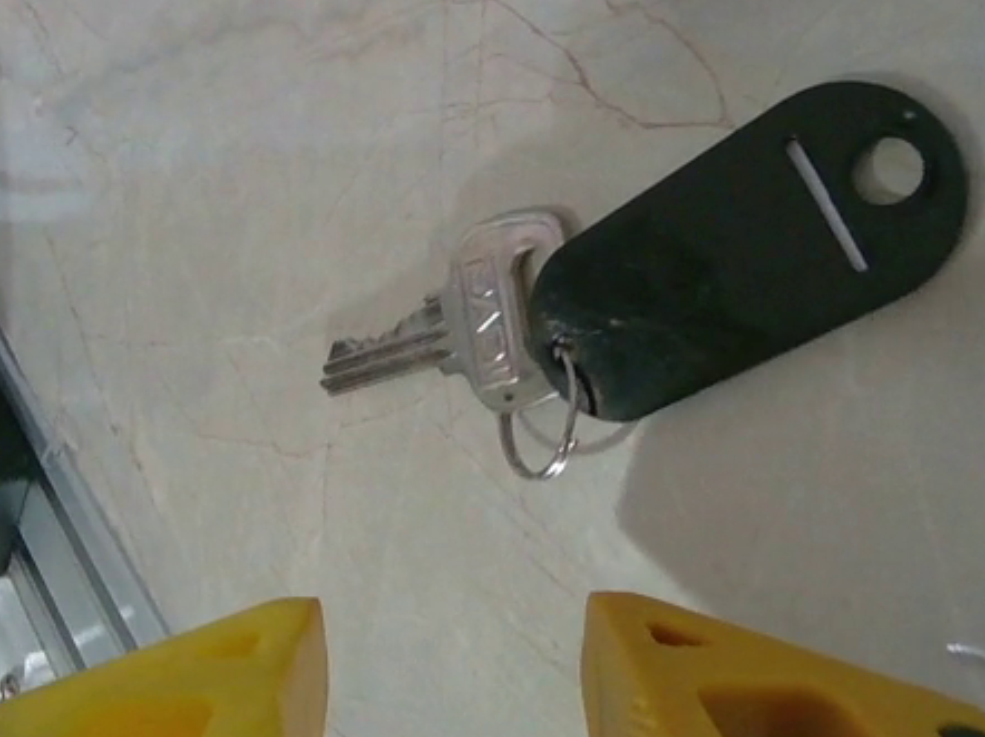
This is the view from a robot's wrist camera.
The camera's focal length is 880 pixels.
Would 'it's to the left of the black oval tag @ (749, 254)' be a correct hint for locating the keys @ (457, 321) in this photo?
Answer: yes
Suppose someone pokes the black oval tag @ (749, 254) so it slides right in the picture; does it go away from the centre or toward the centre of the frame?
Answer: away from the centre
